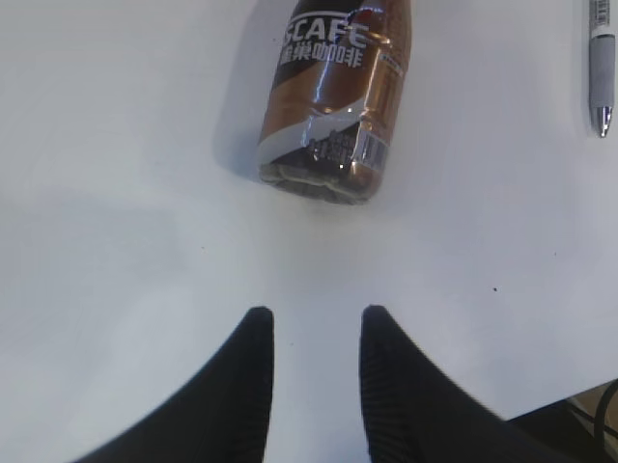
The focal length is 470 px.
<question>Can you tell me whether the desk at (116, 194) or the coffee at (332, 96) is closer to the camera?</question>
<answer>coffee</answer>
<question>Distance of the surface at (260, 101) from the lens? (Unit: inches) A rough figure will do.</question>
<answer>10</answer>
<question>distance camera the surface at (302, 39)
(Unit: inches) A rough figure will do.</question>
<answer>8</answer>
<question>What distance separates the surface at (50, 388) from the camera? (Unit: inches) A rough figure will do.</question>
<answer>9</answer>
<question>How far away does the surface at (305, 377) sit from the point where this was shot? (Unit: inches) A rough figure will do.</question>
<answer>10</answer>
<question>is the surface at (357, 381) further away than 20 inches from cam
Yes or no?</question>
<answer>No</answer>
